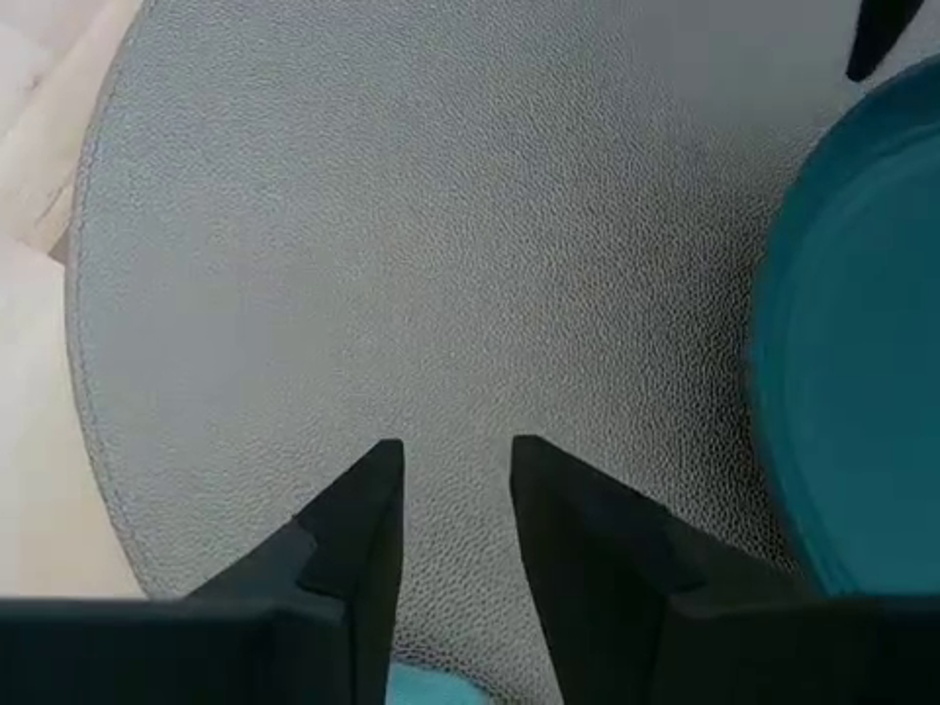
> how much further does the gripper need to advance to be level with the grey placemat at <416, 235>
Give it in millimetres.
95
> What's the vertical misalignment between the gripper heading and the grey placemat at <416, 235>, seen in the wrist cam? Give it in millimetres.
25 up
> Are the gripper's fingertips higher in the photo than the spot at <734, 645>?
yes
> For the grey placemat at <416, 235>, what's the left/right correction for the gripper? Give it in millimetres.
6 to the left
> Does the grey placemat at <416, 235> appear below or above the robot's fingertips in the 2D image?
above
